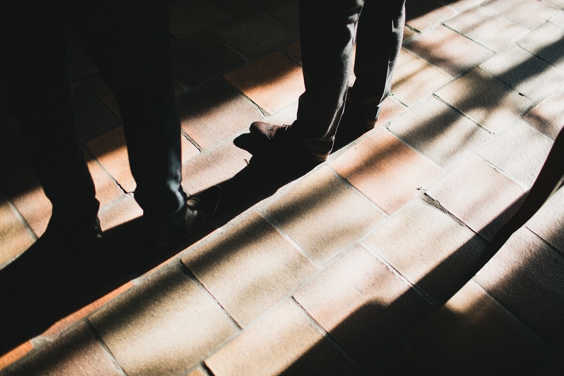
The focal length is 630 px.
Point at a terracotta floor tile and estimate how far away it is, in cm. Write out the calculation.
Pixel: (248, 267)
Edges: (182, 262), (314, 271)
Size in pixels = √((314 − 182)² + (271 − 262)²) = 132 px
Real size ≈ 38.7 cm
Depth = focal length × real size ÷ size in pixels = 630 × 38.7 ÷ 132 = 184.7 cm
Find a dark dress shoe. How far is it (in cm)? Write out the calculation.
Pixel: (186, 220)
Edges: (154, 245), (220, 192)
Size in pixels = √((220 − 154)² + (245 − 192)²) = 85 px
Real size ≈ 25.0 cm
Depth = focal length × real size ÷ size in pixels = 630 × 25.0 ÷ 85 = 185.3 cm
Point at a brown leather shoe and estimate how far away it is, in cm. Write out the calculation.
Pixel: (288, 141)
Edges: (250, 127), (327, 156)
Size in pixels = √((327 − 250)² + (156 − 127)²) = 82 px
Real size ≈ 27.5 cm
Depth = focal length × real size ÷ size in pixels = 630 × 27.5 ÷ 82 = 211.3 cm
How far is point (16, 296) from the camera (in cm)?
177.1
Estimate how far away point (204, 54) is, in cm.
246.6
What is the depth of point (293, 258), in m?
1.87
